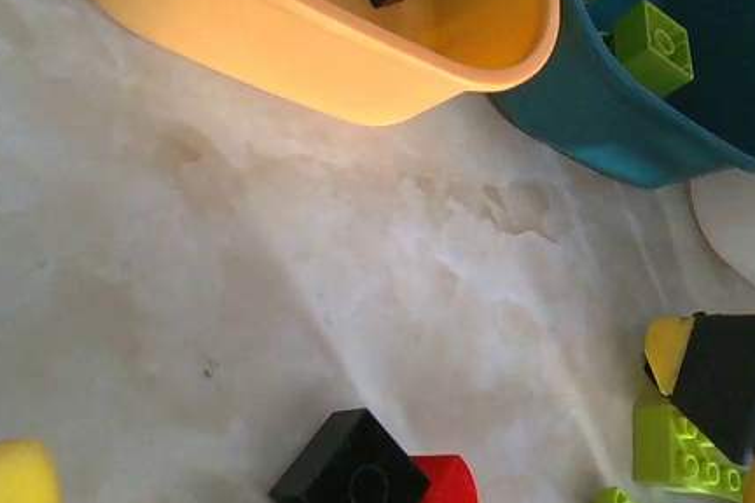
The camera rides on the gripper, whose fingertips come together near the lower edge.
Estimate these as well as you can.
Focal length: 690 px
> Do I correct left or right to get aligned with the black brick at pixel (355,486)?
Left
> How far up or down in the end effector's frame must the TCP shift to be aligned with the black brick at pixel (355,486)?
Down: 3.0 inches
